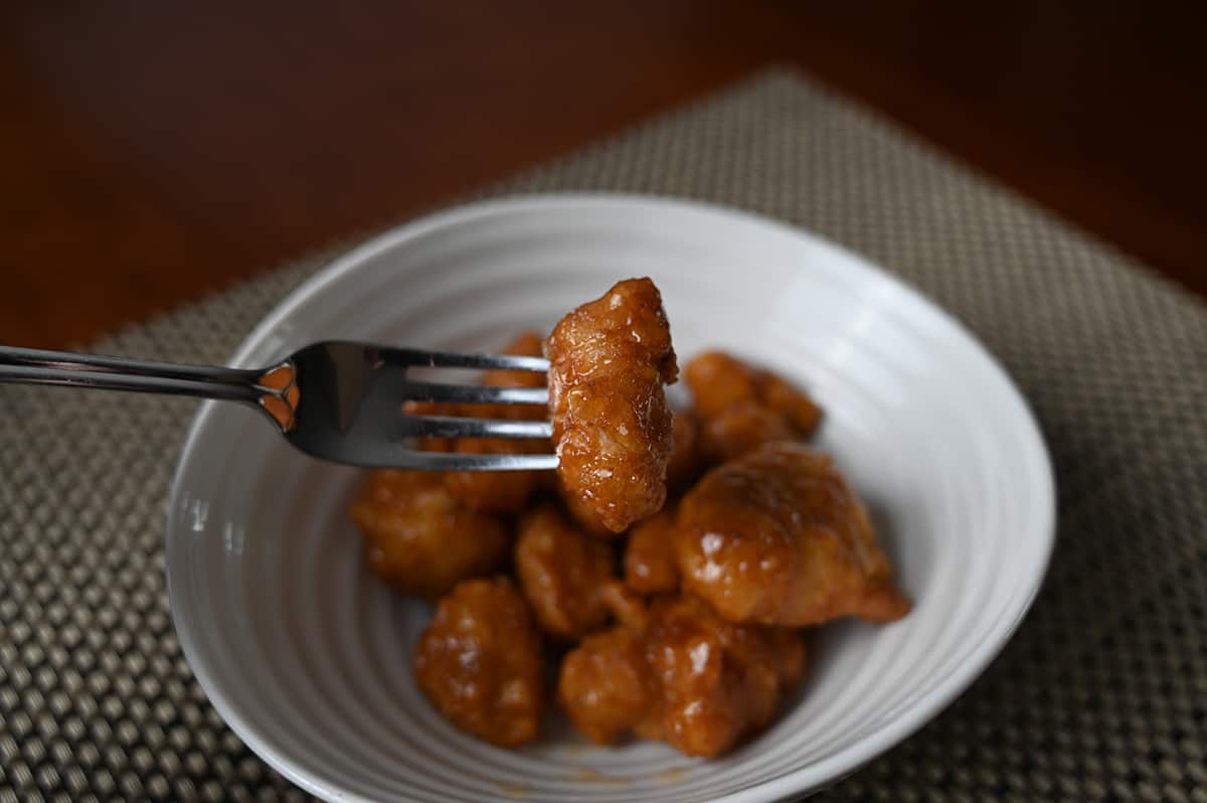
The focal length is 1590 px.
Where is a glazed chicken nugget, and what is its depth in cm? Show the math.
Position in the image: (614, 403)
Edge pixels: (611, 530), (621, 282)
Size in pixels = sqrt((621 - 611)**2 + (530 - 282)**2) = 248 px
Real size ~ 4.5 cm
Distance from the camera = focal length * real size / size in pixels = 1590 * 4.5 / 248 = 28.9 cm
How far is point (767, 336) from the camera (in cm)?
38.6
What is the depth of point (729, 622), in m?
0.326
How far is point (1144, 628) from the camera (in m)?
0.357
